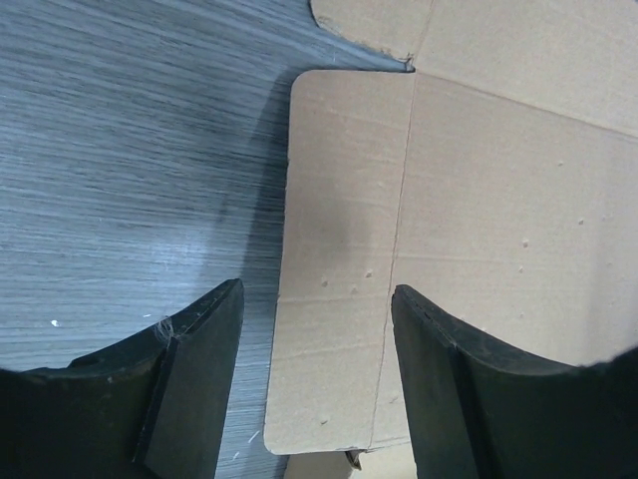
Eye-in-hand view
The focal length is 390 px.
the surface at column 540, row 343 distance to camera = 276 mm
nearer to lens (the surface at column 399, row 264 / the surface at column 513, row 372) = the surface at column 513, row 372
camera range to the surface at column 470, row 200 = 213 mm
